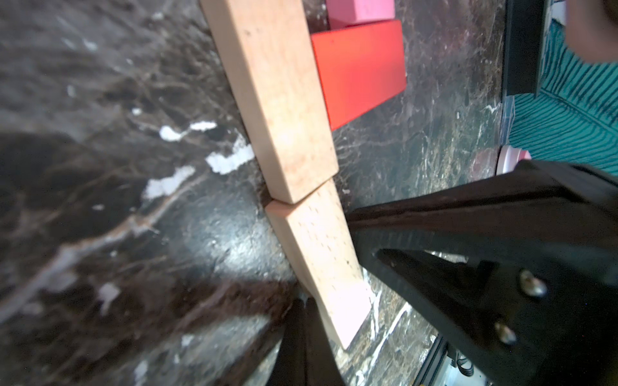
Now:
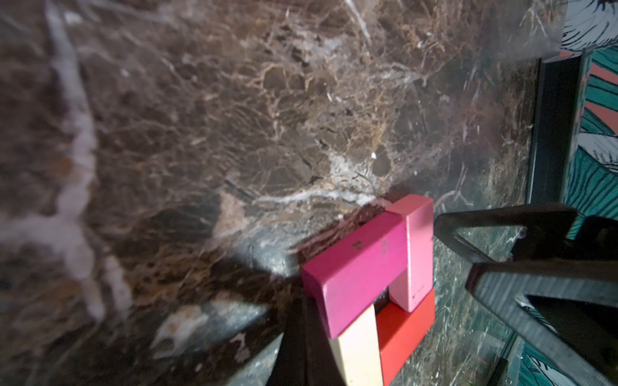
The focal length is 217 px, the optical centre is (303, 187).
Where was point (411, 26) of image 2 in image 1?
out of view
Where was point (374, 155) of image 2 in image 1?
out of view
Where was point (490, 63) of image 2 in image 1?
out of view
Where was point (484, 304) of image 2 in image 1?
moved
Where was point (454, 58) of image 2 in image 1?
out of view
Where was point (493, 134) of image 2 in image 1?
out of view
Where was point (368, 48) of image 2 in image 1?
out of view
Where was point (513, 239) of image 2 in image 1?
[491, 110]
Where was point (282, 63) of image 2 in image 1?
out of view
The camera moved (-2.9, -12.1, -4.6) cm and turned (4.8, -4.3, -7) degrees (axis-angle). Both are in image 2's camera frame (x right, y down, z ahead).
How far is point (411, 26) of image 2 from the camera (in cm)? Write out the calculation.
In image 1: out of view, so can't triangulate
Depth by eye ≈ 12.1 cm
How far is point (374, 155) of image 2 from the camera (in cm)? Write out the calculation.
In image 1: out of view, so can't triangulate
Depth by eye ≈ 11.6 cm
